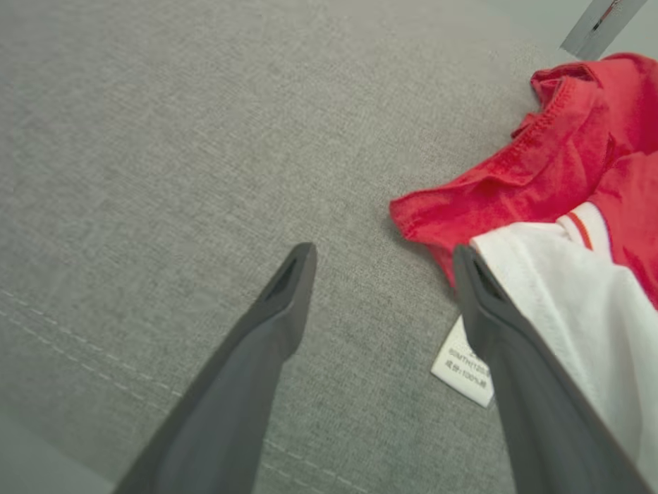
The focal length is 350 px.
### Depth of the surface at x=431, y=145 from the viewer? Report lengths in centimetres. Use a full sentence.
The surface at x=431, y=145 appears at a camera distance of 17.9 centimeters.

### Find the depth of the surface at x=54, y=369. Report lengths in centimetres. Use a full sentence.
From where the picture was taken, the surface at x=54, y=369 is about 12.2 centimeters away.

### The surface at x=348, y=468 is how far from the surface at x=54, y=369? Report lengths in centimetres. Use a full sentence.
The direct distance between the surface at x=54, y=369 and the surface at x=348, y=468 works out to 10.3 centimeters.

### What's the depth of the surface at x=259, y=59 in this frame? Report lengths in centimetres. Use a full sentence.
Looking through the camera, the surface at x=259, y=59 is about 18.8 centimeters away.

### What is the depth value of the surface at x=216, y=103? Report lengths in centimetres. Use a full sentence.
Along the camera's viewing axis, the surface at x=216, y=103 is 16.8 centimeters out.

### What distance separates the surface at x=348, y=468 from the camera? Report lengths in centimetres. Use a full sentence.
From the lens, the surface at x=348, y=468 is about 11.8 centimeters away.

### camera to the surface at x=594, y=333 longer than camera to the surface at x=206, y=161? Reply YES or NO.
NO

